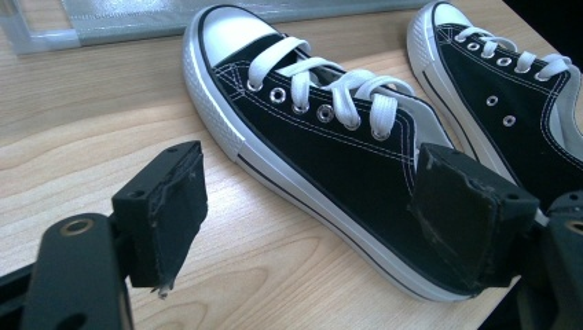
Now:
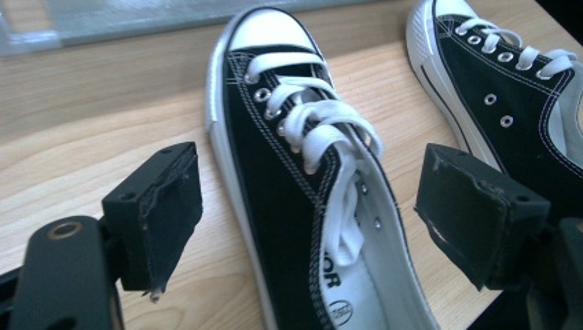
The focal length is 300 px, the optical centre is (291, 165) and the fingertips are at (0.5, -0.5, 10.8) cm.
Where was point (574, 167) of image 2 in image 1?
[576, 161]
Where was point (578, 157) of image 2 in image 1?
[579, 153]
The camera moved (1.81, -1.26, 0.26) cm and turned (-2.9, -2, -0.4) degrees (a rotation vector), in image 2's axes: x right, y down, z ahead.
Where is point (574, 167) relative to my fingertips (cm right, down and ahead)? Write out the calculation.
Match in image 1: (576, 161)
Lens distortion: small
With the camera's turn undone = (576, 161) rotated by (2.9, 2, 0.4) degrees = (597, 147)
Shift in x = 597 - 574 = 23 px
Pixels from centre = 597 - 291 = 306 px
Depth = (focal length * move right - pixels from centre * move ahead) / shift = (300 * 1.81 - 306 * 0.26) / 23 = (543 - 79.56) / 23 = 463.44 / 23 = 20.1 cm
Right of the camera = (x - centre x) * depth / focal length = (574 - 291) * 20.1 / 300 = 19.0 cm
Down from the camera = (y - centre y) * depth / focal length = (167 - 165) * 20.1 / 300 = 0.1 cm
From the fingertips = (right, down, depth) - fingertips = (19.0, 0.1, 20.1) - (0.5, -0.5, 10.8) = (18.5, 0.6, 9.3) cm
Would closing now pinch that exact spot? no
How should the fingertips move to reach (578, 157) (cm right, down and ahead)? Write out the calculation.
Match in image 1: (579, 153)
Lens distortion: small
With the camera's turn undone = (579, 153) rotated by (2.9, 2, 0.4) degrees = (601, 139)
Shift in x = 601 - 578 = 23 px
Pixels from centre = 601 - 291 = 310 px
Depth = (focal length * move right - pixels from centre * move ahead) / shift = (300 * 1.81 - 310 * 0.26) / 23 = (543 - 80.6) / 23 = 462.4 / 23 = 20.1 cm
Right of the camera ~ 19.4 cm
Down from the camera ~ -0.5 cm
From the fingertips = (right, down, depth) - fingertips = (19.4, -0.5, 20.1) - (0.5, -0.5, 10.8) = (18.9, 0.0, 9.3) cm
Would closing now pinch that exact spot? no
